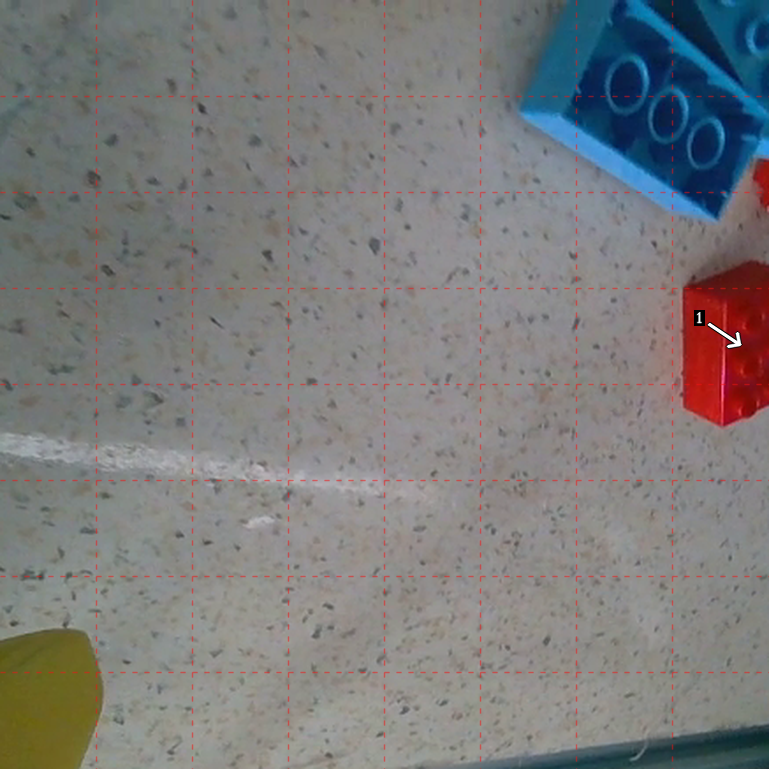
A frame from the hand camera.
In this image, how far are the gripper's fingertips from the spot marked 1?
17.5 cm.
